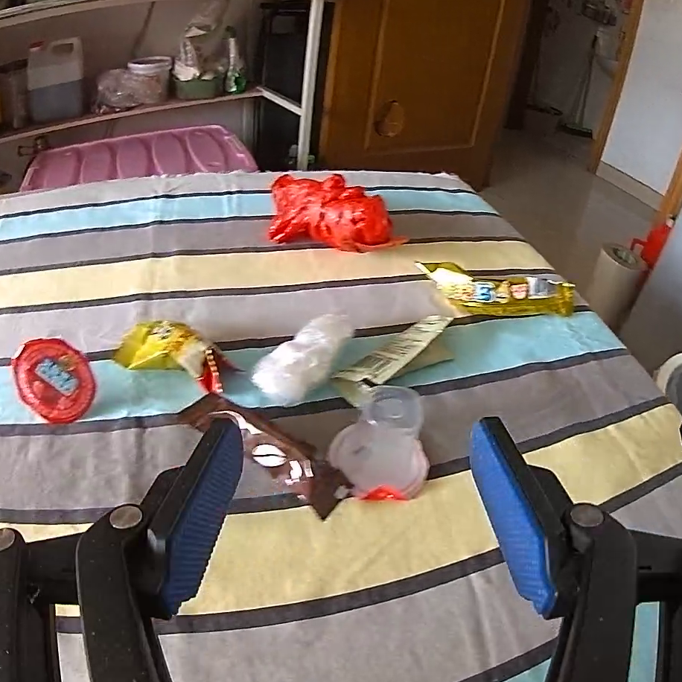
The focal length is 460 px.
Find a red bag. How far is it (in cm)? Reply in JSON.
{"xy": [330, 211], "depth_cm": 32.4}
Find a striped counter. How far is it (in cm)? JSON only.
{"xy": [68, 261], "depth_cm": 29.7}
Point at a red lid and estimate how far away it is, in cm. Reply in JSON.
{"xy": [54, 379], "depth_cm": 18.6}
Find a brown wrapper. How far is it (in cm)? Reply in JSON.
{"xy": [276, 451], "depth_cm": 19.0}
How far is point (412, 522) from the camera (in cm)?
18.5
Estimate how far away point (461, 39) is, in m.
1.28
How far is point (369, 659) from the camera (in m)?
0.13
